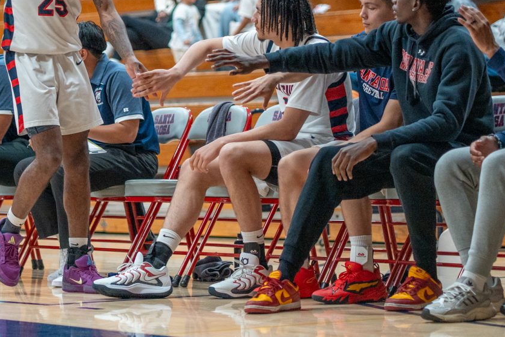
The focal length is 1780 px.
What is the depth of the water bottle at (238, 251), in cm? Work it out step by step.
Opposite edges: (239, 233), (237, 267)
Physical span ≈ 17.1 cm
Apparent span = √((239 - 237)² + (267 - 233)²) = 34 px
Distance = focal length × physical span / apparent span = 1780 × 17.1 / 34 = 895.2 cm
